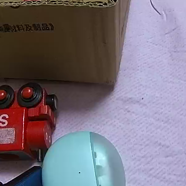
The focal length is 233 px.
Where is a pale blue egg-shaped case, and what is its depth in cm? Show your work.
Location: (83, 178)
Endpoints: (42, 180), (125, 176)
Apparent size = √((125 − 42)² + (180 − 176)²) = 83 px
Real size ≈ 4.6 cm
Depth = focal length × real size / apparent size = 233 × 4.6 / 83 = 12.9 cm
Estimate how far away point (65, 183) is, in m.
0.119
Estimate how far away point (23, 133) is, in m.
0.133
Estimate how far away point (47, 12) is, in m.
0.114
